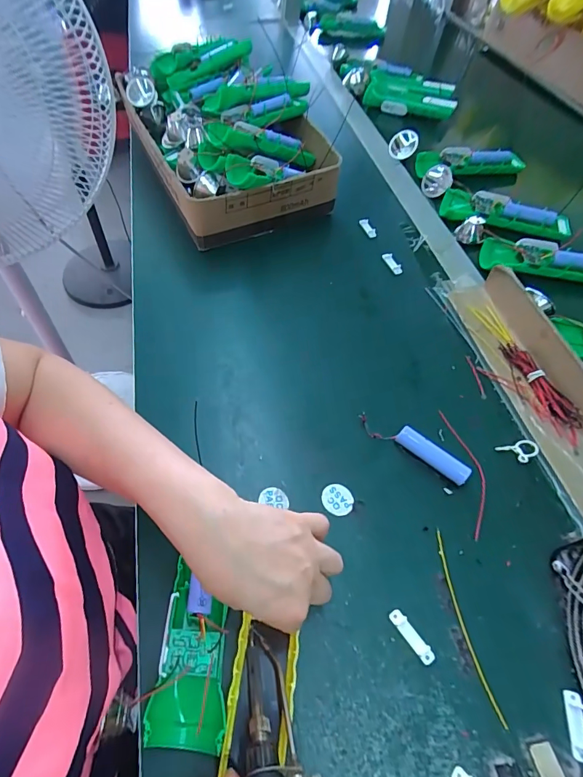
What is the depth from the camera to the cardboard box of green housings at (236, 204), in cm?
62.5
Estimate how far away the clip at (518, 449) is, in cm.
38.7
